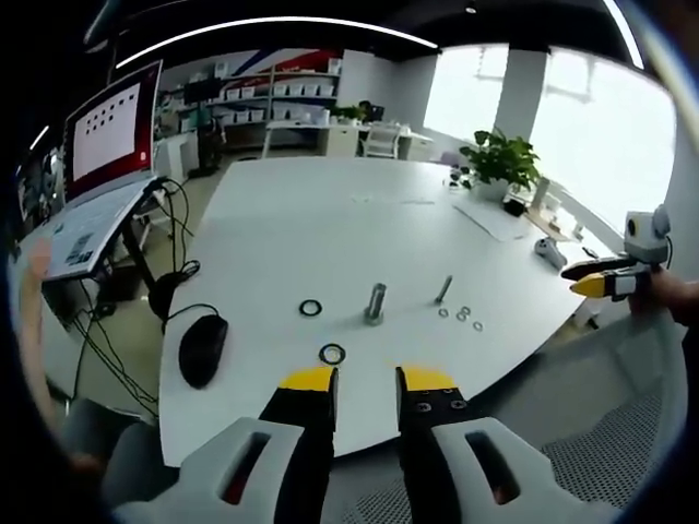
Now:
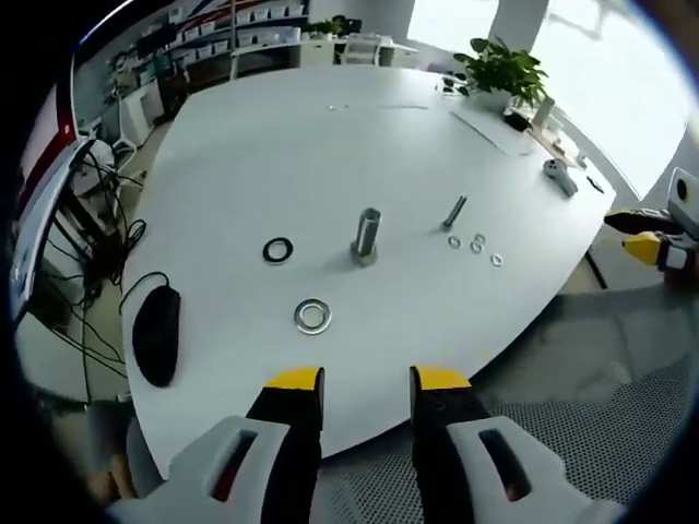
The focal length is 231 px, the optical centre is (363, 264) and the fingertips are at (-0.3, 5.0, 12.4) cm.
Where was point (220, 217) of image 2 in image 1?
[264, 276]
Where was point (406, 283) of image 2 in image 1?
[404, 339]
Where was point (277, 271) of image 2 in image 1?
[309, 322]
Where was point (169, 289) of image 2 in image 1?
[219, 318]
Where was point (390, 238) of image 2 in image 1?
[394, 307]
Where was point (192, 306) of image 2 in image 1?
[236, 334]
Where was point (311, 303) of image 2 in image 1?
[332, 347]
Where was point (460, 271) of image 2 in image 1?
[447, 334]
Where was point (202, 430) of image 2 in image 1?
[217, 433]
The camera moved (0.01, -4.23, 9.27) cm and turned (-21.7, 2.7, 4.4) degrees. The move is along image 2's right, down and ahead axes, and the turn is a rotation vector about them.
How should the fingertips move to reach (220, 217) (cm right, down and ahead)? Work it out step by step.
In image 1: (264, 276)
Lens distortion: too large to triangulate
Depth by eye ≈ 26.6 cm
Right of the camera ≈ -19.5 cm
Down from the camera ≈ -6.4 cm
Offset = (right, down, depth) - fingertips = (-19.5, -6.4, 26.6) - (-0.3, 5.0, 12.4) = (-19.2, -11.4, 14.2) cm
If I closed now, would that point be between the fingertips? no
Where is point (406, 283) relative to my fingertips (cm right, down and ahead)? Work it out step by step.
In image 1: (404, 339)
Lens distortion: too large to triangulate
Depth by eye ≈ 25.3 cm
Right of the camera = (x - centre x) × depth / focal length = (406 - 363) × 25.3 / 231 = 4.7 cm
Down from the camera = (y - centre y) × depth / focal length = (283 - 264) × 25.3 / 231 = 2.1 cm
Offset = (right, down, depth) - fingertips = (4.7, 2.1, 25.3) - (-0.3, 5.0, 12.4) = (5.0, -2.9, 12.9) cm
If I closed now, would that point be between the fingertips? no
